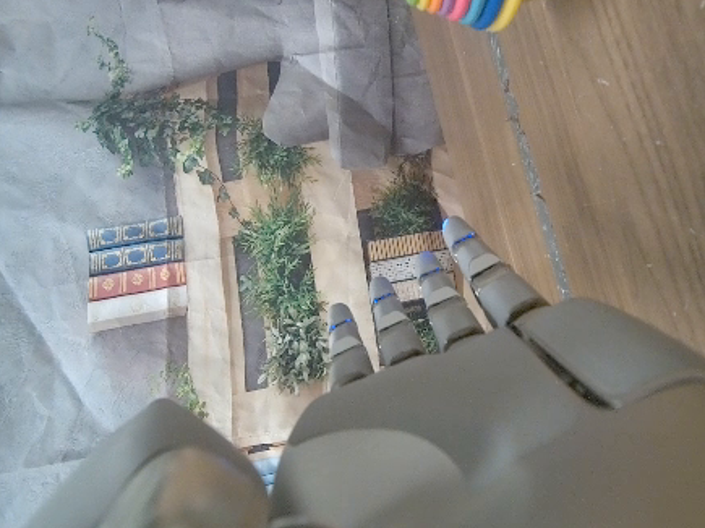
Q: Need the farther of the spot at x=313, y=371 and the spot at x=21, y=132 from the camera.
A: spot at x=21, y=132
Q: Give the depth of the spot at x=214, y=15 relative to the camera. Answer in inches. Digits only.
A: 24.9
Q: Can you estimate how far the spot at x=679, y=153 is from the spot at x=266, y=271? Answer in inches. Digits only.
A: 19.4
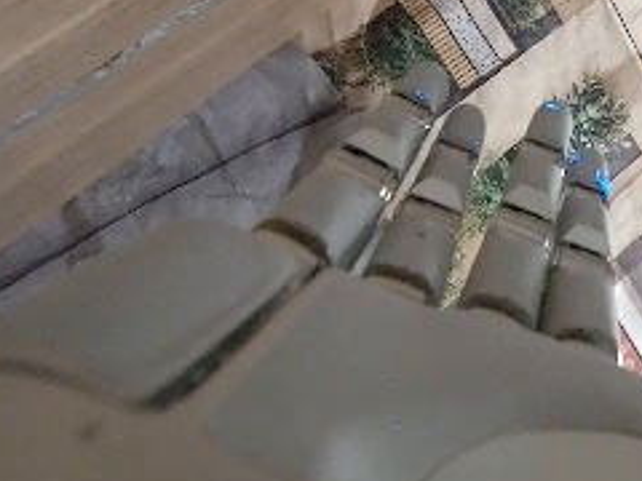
Q: Need the farther of the spot at x=6, y=140 and the spot at x=579, y=113 from the camera.
A: spot at x=579, y=113
Q: Give the depth of the spot at x=151, y=97 relative to the camera. Answer in inches. Digits only.
A: 19.6
Q: Can you estimate how far the spot at x=156, y=199 is from the spot at x=151, y=97? Answer in inches. Digits only.
A: 6.5
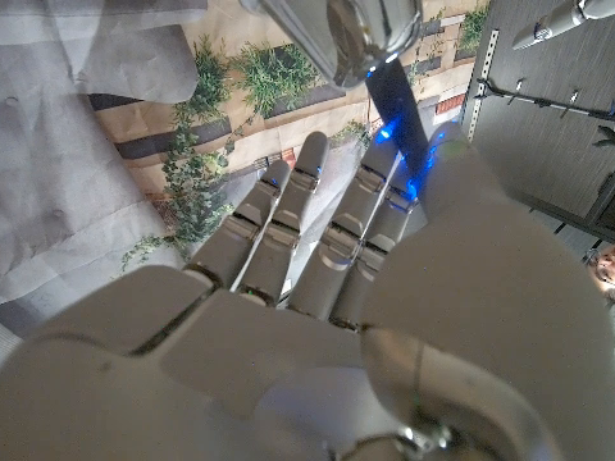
Q: Need the farther of the spot at x=559, y=144 and the spot at x=118, y=64 from the camera.
A: spot at x=559, y=144
Q: Give the depth of the spot at x=584, y=97 relative to the camera. Answer in inches. Digits only.
A: 58.1
Q: Can you estimate how far the spot at x=584, y=97 is from the spot at x=510, y=73? Answer in inches. Digits only.
A: 16.7
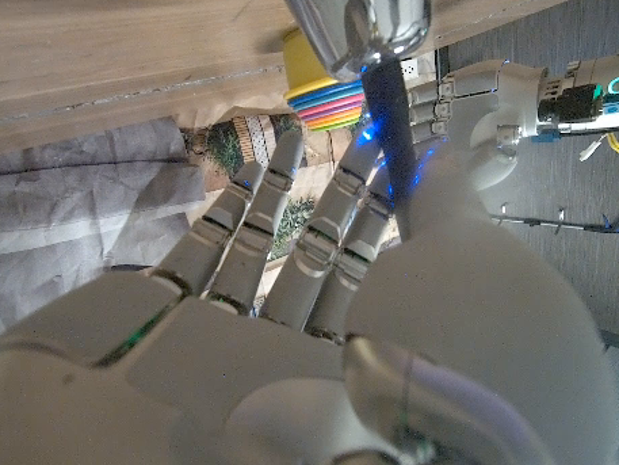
Q: Need the farther of the spot at x=153, y=199 and the spot at x=145, y=30 from the camera.
A: spot at x=153, y=199
Q: Give the depth of the spot at x=351, y=91 relative to the camera. Answer in inches. Digits only.
A: 11.1
Q: Can you estimate how far the spot at x=14, y=63 is from the spot at x=570, y=147? Answer in inches. Digits only.
A: 83.2
